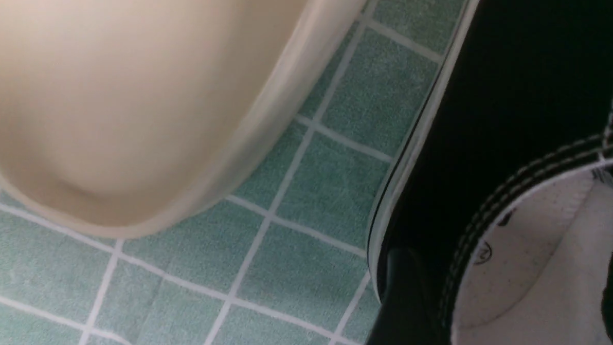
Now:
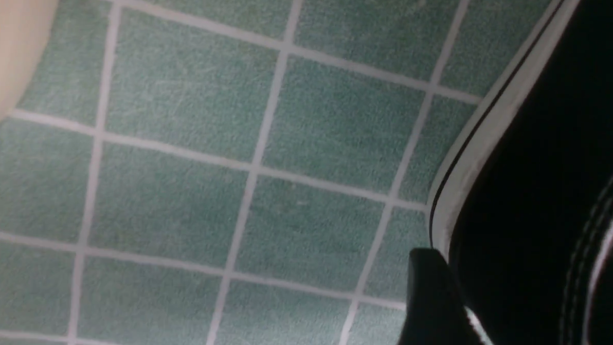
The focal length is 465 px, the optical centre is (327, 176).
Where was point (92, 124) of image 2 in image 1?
[267, 207]
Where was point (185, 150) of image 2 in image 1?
[330, 238]
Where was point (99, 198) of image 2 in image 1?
[254, 262]
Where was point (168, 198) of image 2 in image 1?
[306, 271]
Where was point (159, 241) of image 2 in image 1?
[289, 302]
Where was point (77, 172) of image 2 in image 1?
[244, 240]
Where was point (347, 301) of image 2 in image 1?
out of view
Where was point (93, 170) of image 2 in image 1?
[256, 241]
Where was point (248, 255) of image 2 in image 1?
[354, 325]
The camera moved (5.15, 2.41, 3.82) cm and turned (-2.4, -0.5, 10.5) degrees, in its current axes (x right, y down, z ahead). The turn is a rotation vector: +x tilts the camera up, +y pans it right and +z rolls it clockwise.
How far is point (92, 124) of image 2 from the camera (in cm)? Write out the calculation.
In image 1: (267, 207)
Lens distortion: small
With the camera's turn undone = (267, 207) rotated by (2.4, 0.5, -10.5) degrees = (276, 198)
Shift in x = 276 − 92 = 184 px
Pixels from centre = 276 − 327 = -51 px
Depth = (focal length × move right − pixels from centre × move ahead) / shift = (465 × 5.15 − (-51) × 3.82) / 184 = (2394.75 − (-194.82)) / 184 = 2589.57 / 184 = 14.1 cm
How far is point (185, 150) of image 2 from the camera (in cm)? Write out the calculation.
In image 1: (330, 238)
Lens distortion: small
With the camera's turn undone = (330, 238) rotated by (2.4, 0.5, -10.5) degrees = (343, 216)
Shift in x = 343 − 185 = 158 px
Pixels from centre = 343 − 327 = 16 px
Depth = (focal length × move right − pixels from centre × move ahead) / shift = (465 × 5.15 − 16 × 3.82) / 158 = (2394.75 − 61.12) / 158 = 2333.63 / 158 = 14.8 cm
